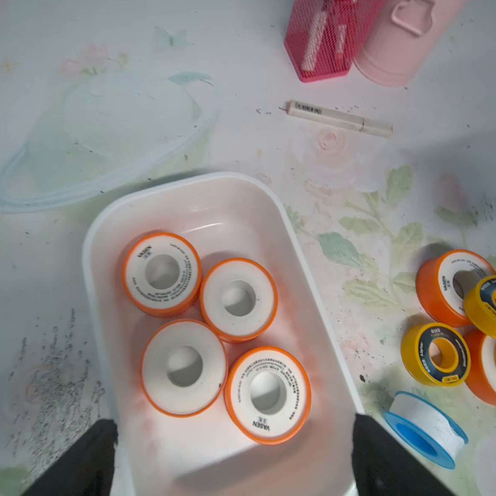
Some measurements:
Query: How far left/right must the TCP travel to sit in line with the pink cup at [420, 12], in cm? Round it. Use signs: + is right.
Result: 19
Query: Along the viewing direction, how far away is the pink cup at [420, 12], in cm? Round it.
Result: 29
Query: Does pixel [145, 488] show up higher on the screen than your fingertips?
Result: no
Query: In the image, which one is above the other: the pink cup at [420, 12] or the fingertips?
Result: the pink cup at [420, 12]
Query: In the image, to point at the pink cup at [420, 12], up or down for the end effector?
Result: up
